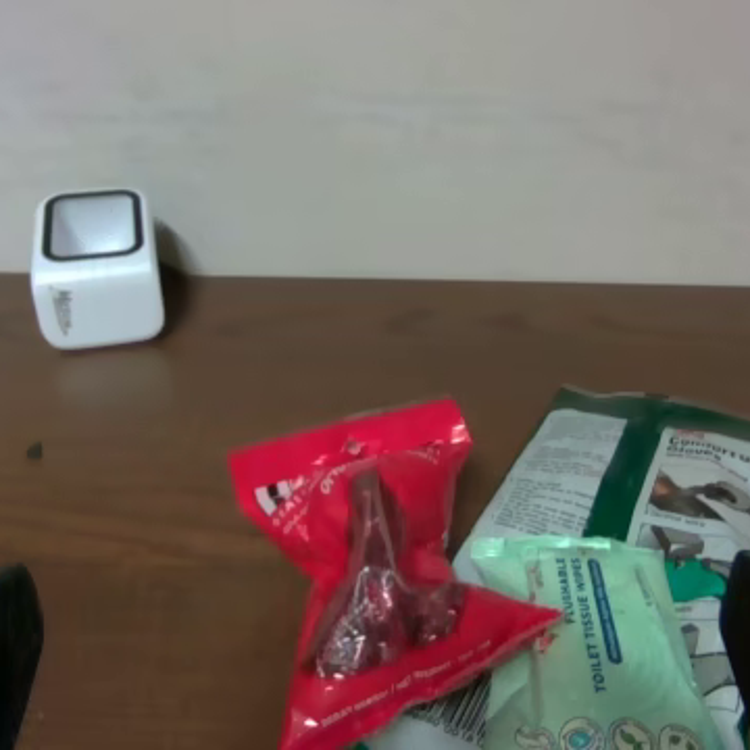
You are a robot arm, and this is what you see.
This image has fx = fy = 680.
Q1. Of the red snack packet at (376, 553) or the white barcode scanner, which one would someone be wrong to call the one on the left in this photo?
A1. the red snack packet

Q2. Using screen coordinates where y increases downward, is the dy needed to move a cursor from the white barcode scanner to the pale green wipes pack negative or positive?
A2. positive

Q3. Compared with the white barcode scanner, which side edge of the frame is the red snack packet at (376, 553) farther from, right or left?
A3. left

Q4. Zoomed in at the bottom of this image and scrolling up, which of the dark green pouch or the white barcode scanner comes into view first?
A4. the dark green pouch

